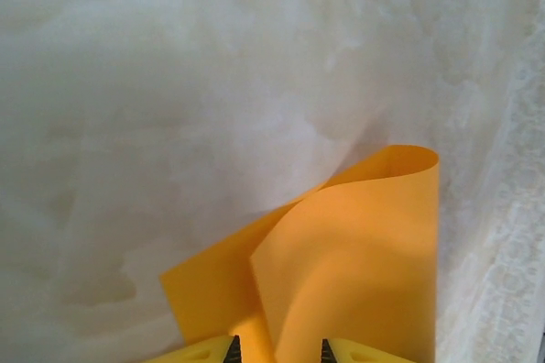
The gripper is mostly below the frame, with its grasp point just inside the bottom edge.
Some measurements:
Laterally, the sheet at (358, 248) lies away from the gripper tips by 2.6 cm right.
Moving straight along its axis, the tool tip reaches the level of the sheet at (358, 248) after 3.8 cm.
